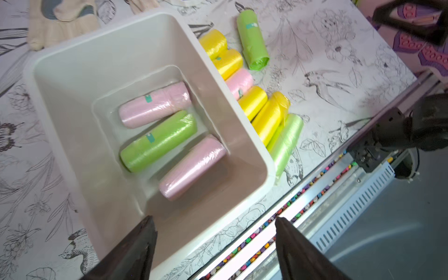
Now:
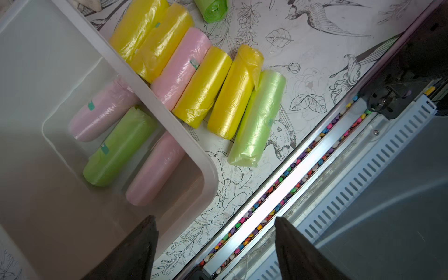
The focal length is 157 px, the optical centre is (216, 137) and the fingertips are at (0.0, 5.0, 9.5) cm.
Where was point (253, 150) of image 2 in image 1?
[277, 170]
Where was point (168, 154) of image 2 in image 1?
[206, 157]
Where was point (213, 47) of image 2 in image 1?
[255, 86]
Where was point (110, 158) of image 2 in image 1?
[152, 147]
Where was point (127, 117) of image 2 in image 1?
[177, 117]
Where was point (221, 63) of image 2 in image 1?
[261, 98]
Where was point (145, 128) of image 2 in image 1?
[189, 130]
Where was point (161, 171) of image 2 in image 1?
[197, 170]
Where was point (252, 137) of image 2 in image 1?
[277, 159]
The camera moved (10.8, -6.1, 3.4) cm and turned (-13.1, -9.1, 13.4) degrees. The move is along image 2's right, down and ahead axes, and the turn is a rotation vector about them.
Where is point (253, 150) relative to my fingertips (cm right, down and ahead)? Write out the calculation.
Match in image 1: (277, 170)
Lens distortion: small
Corrected for the turn = (277, 170) rotated by (13.1, 9.1, -13.4) degrees = (309, 116)
Shift in x = 309 − 253 = 56 px
Pixels from centre = 309 − 216 = 93 px
Depth = (focal length × move right − pixels from centre × move ahead) / shift = (157 × 10.8 − 93 × 3.4) / 56 = (1695.6 − 316.2) / 56 = 1379.4 / 56 = 24.6 cm
Right of the camera = (x − centre x) × depth / focal length = (253 − 216) × 24.6 / 157 = 5.8 cm
Down from the camera = (y − centre y) × depth / focal length = (150 − 137) × 24.6 / 157 = 2.0 cm
Offset = (right, down, depth) − fingertips = (5.8, 2.0, 24.6) − (0.0, 5.0, 9.5) = (5.8, -3.0, 15.1) cm
Between the fingers? no
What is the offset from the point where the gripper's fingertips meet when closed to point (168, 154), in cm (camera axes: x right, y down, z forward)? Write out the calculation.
Match in image 1: (206, 157)
Lens distortion: small
Corrected for the turn = (206, 157) rotated by (13.1, 9.1, -13.4) degrees = (232, 120)
Shift in x = 232 − 168 = 64 px
Pixels from centre = 232 − 216 = 16 px
Depth = (focal length × move right − pixels from centre × move ahead) / shift = (157 × 10.8 − 16 × 3.4) / 64 = (1695.6 − 54.4) / 64 = 1641.2 / 64 = 25.6 cm
Right of the camera ≈ -7.9 cm
Down from the camera ≈ 2.6 cm
Offset = (right, down, depth) − fingertips = (-7.9, 2.6, 25.6) − (0.0, 5.0, 9.5) = (-7.9, -2.4, 16.1) cm
Between the fingers? no
